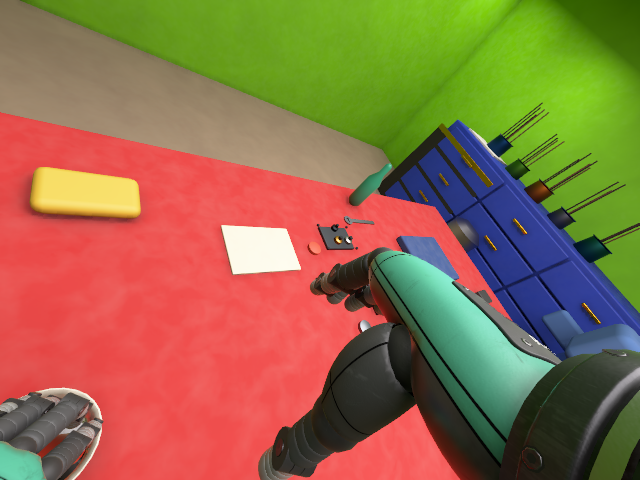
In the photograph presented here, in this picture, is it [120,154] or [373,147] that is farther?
[373,147]

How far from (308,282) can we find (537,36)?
3.924 metres

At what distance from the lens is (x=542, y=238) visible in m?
2.121

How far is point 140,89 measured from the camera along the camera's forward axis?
1.893 metres

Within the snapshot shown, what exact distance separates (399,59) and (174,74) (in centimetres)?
238.1

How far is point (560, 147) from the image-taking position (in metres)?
2.710

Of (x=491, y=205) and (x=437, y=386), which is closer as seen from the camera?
(x=437, y=386)

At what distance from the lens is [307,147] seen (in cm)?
286.9

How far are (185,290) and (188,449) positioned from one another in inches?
10.46

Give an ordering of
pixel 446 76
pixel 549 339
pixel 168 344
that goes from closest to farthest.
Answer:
1. pixel 168 344
2. pixel 549 339
3. pixel 446 76

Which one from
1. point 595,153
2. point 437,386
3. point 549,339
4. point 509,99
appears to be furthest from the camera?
point 509,99

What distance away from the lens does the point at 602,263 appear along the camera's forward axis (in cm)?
247.8

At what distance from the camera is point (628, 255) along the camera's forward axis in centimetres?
236.1

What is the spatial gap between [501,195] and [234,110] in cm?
250.6

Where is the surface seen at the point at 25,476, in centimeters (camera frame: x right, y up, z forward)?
(-16.7, -13.4, 15.1)

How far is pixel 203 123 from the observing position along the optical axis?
82.10 inches

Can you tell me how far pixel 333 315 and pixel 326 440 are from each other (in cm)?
64.3

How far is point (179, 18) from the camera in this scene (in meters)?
2.065

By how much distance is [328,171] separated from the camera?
2.840m

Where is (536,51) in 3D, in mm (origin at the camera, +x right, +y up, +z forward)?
(2329, 2027, 2868)

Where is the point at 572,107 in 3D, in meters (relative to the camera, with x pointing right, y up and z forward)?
(2.508, 1.316, 2.649)

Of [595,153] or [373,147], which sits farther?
[373,147]

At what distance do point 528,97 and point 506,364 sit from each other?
155.47 inches
